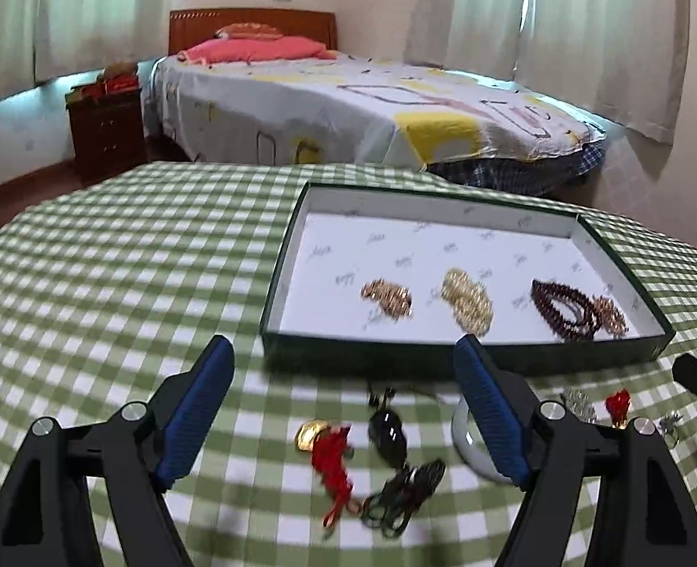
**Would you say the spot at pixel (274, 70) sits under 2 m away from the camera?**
yep

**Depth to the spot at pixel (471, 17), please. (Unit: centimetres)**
140.9 cm, roughly.

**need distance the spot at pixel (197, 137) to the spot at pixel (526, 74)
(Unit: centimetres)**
Around 160.5 cm, point to point.

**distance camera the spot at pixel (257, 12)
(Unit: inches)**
Approximately 73.6 in.

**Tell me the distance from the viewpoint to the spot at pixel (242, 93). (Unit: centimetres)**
That's 82.6 cm.

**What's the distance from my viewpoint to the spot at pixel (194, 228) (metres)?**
The spot at pixel (194, 228) sits about 0.322 m away.

